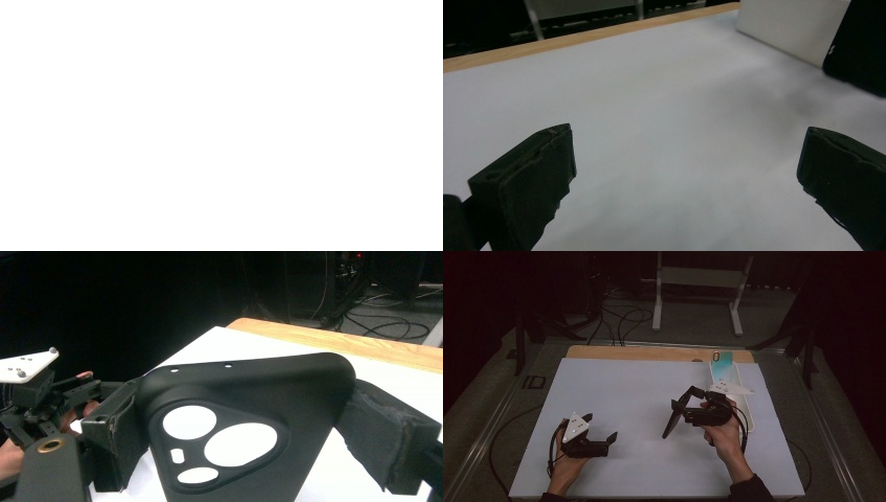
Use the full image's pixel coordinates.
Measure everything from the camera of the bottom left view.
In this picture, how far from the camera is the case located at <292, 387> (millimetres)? 77 millimetres
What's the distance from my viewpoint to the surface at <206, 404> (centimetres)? 7.5 centimetres
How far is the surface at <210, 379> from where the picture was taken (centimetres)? 7.5 centimetres
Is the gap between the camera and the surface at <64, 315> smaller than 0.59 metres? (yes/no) no
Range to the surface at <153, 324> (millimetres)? 1120 millimetres
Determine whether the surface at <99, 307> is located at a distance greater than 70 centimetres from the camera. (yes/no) yes
